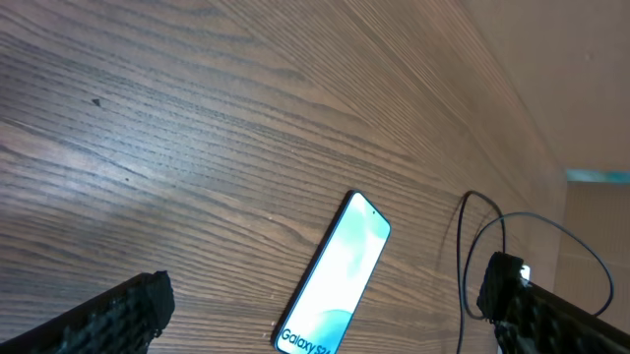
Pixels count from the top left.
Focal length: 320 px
**Question:** How much up or down, in end-effector terms, separates the jaws' aim from the phone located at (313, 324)?
**Answer:** down 6.6 inches

**Question:** Question for the scene: gripper goes 10 inches ahead in its facing direction — is the phone still beyond it? Yes or no?
**Answer:** no

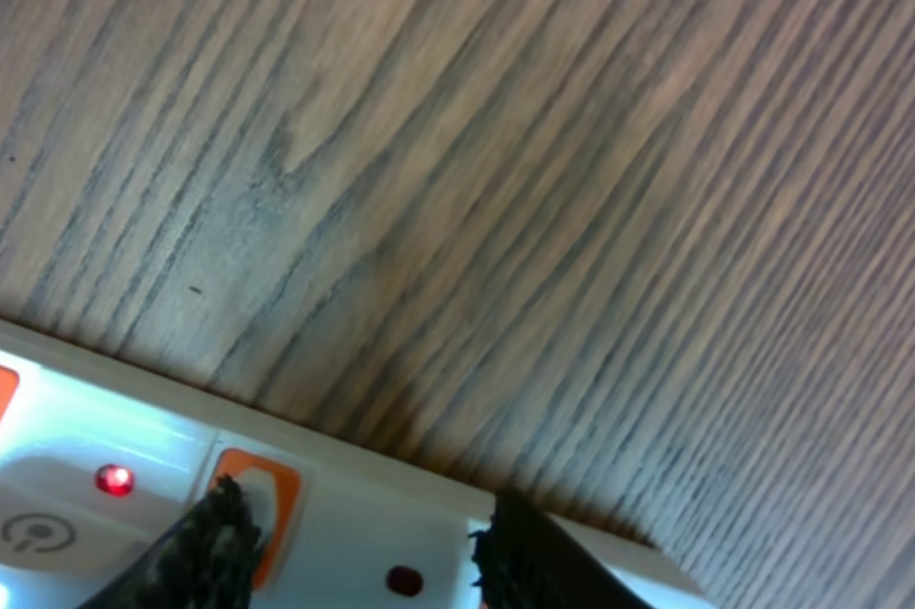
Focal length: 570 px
**Question:** How much up or down, in end-effector terms, separates the jaws' aim from the small red light located at (112, 476)?
**Answer:** up 0.1 inches

